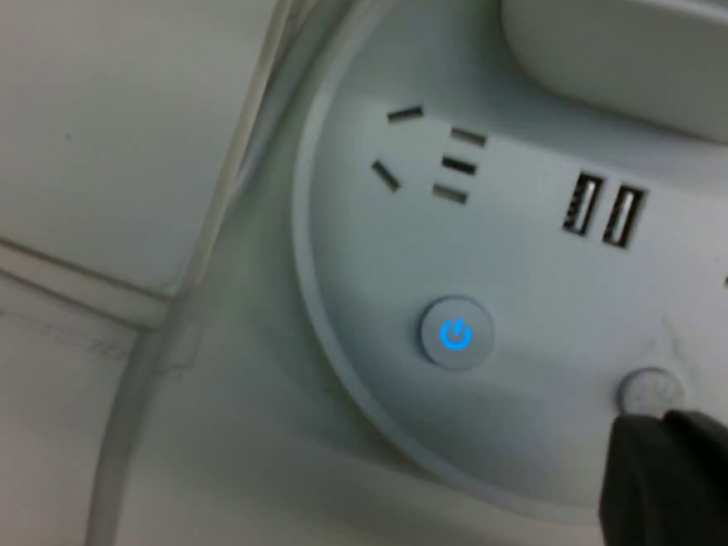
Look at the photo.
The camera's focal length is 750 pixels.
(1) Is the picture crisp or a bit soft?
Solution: The picture is a bit soft and blurry.
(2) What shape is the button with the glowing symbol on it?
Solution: The button is round.
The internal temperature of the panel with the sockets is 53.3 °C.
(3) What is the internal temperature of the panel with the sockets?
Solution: The internal temperature of the panel is 53.3 °C.
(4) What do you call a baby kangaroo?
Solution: A baby kangaroo is called a joey.
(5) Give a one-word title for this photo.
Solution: Outlets
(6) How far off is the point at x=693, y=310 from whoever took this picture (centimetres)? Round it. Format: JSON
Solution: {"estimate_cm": 15}
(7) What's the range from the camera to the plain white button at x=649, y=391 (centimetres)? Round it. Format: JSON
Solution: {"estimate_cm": 15}
